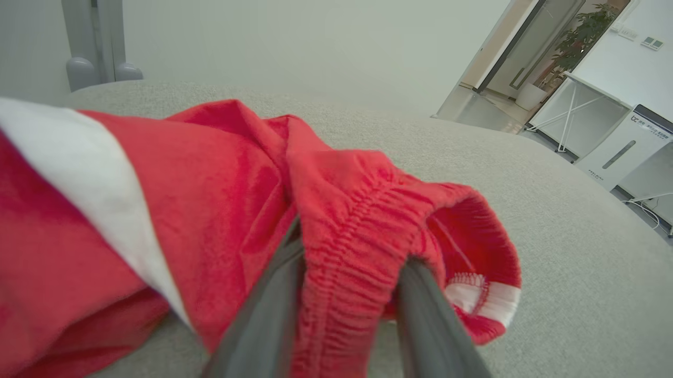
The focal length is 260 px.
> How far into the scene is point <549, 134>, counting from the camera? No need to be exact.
118 inches
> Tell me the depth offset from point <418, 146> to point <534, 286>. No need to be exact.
-5 inches
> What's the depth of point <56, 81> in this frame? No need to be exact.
16 inches
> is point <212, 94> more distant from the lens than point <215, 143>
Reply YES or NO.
YES
